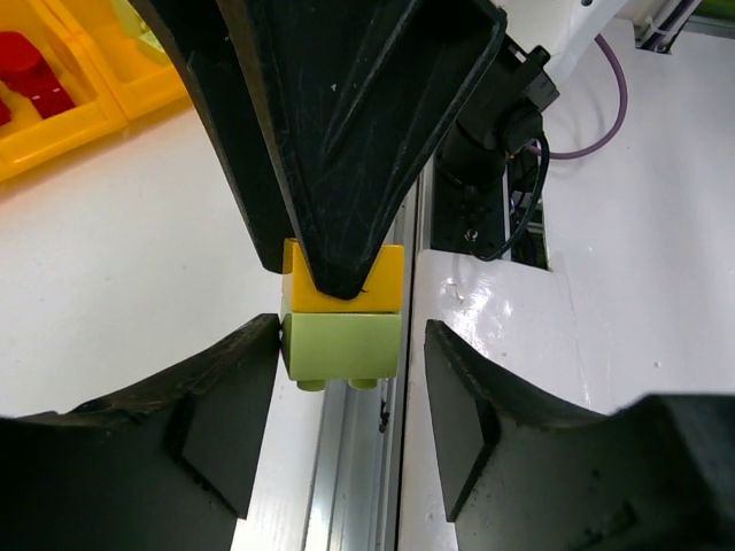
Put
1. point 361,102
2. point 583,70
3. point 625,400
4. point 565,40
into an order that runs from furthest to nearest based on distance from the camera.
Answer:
point 583,70 → point 625,400 → point 565,40 → point 361,102

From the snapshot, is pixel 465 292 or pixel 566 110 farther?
pixel 566 110

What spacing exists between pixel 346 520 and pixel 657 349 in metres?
0.313

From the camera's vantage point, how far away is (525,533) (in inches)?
2.50

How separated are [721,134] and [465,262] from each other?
1.282 feet

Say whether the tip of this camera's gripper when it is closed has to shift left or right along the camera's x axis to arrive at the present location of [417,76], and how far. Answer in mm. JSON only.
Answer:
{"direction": "right", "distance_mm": 19}

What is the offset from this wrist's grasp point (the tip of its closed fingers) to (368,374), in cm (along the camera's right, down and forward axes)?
(0.6, 1.1, -2.0)

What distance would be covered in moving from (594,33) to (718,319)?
298 millimetres

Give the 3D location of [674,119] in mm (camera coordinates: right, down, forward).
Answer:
(371, -193, 539)

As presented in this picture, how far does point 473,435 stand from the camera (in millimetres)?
81

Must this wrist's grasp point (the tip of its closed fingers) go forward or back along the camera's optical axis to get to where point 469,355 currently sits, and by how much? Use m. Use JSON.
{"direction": "back", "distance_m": 0.042}

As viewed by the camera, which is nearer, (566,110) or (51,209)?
(51,209)

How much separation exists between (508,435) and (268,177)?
10.8cm

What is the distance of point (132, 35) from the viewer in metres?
0.494

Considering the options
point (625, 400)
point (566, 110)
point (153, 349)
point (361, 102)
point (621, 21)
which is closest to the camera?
point (361, 102)

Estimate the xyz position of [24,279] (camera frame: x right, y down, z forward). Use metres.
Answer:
(-0.285, 0.000, 0.371)

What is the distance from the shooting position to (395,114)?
0.375ft

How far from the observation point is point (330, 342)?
4.97 inches

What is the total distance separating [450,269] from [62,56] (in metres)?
0.422

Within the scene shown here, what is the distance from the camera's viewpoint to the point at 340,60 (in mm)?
102

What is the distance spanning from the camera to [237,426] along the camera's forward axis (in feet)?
0.355

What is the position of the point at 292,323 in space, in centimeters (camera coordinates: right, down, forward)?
(-2.1, 1.2, 12.4)

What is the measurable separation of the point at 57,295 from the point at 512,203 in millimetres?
419

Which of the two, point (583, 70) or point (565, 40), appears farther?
point (583, 70)

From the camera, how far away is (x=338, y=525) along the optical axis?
0.325 m

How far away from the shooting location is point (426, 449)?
34.5 centimetres

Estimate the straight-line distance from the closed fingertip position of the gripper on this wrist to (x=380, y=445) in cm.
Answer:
23.6
